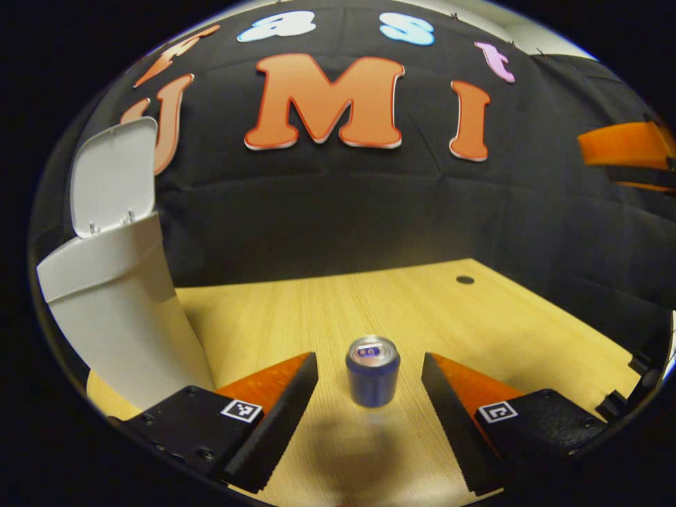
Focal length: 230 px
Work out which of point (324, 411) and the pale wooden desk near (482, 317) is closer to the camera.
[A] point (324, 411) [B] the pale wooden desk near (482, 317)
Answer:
[A] point (324, 411)
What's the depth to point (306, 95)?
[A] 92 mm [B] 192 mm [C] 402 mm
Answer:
[C] 402 mm
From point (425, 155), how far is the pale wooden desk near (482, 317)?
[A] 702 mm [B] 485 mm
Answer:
[B] 485 mm
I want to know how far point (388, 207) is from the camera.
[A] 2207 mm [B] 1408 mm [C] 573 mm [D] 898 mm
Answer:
[C] 573 mm
